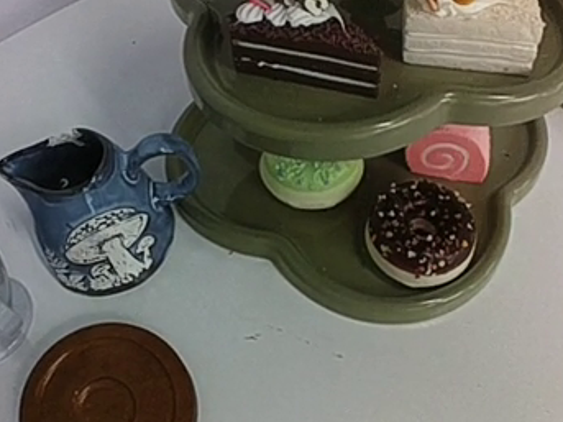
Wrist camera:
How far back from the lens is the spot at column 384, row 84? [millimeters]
Around 257 millimeters.
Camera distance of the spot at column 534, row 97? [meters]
Estimated at 0.236 meters.
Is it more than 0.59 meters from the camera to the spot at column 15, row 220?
No
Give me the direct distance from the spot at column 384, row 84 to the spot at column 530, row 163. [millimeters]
About 175 millimeters apart.
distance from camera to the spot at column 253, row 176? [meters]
Around 0.388 meters.
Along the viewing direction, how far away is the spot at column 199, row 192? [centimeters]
38.5 centimeters.
